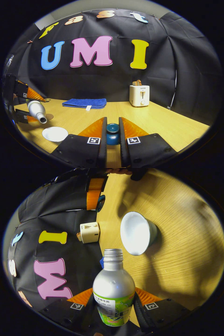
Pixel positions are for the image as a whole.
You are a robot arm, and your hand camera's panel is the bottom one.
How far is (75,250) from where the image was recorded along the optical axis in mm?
606

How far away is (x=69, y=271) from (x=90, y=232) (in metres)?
0.397

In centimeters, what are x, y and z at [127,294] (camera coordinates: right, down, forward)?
(1.8, 5.9, 7.5)

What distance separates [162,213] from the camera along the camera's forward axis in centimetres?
8.8

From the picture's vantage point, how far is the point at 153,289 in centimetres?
14.4

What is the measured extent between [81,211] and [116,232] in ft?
1.780

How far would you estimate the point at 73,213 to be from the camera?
0.593 m

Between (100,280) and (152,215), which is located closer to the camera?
(100,280)

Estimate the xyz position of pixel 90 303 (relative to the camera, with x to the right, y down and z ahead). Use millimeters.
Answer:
(-29, 78, 74)

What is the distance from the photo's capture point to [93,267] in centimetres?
59.9

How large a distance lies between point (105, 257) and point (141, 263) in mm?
127

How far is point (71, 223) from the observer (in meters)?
0.626

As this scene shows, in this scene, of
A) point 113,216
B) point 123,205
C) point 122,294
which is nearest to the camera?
point 122,294

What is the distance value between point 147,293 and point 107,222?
41.2 cm

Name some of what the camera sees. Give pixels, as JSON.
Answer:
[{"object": "open teacup", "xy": [137, 233]}, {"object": "water bottle", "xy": [114, 289]}]

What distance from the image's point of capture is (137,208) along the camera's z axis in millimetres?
145

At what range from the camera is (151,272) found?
149mm

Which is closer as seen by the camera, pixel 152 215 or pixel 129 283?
pixel 129 283
